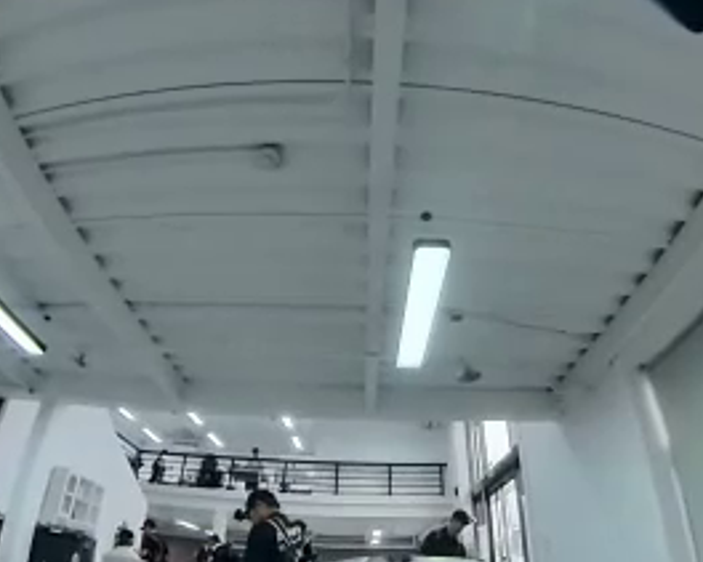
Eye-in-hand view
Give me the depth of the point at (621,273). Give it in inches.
It's 94.7 in away.
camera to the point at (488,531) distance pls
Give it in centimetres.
Close to 517.6 cm.
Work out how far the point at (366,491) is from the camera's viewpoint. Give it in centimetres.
About 575.2 cm from the camera.
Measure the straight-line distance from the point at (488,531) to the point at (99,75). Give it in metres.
approx 6.830 m
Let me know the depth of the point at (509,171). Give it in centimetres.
196.8 cm, roughly.
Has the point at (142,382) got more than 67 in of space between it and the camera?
Yes
